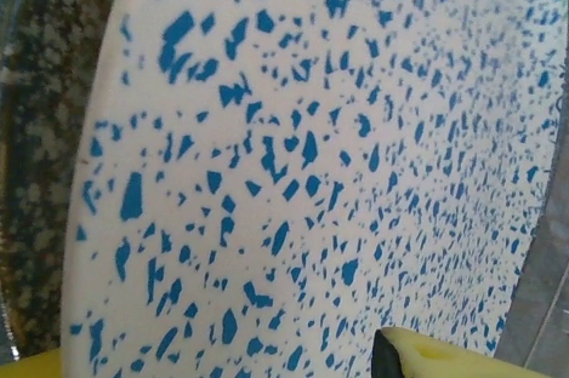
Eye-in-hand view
Question: If the gripper were to line up with the darker mottled plate at (37, 129), would it shift left or right? Reply in plain English.
Answer: From the hand's current position, the darker mottled plate at (37, 129) is to the left.

Question: Does the hand have to go higher or lower in its camera image to point at the darker mottled plate at (37, 129)? Reply in plain English.
Answer: In the camera picture, the jaws need to travel toward the darker mottled plate at (37, 129) by going up.

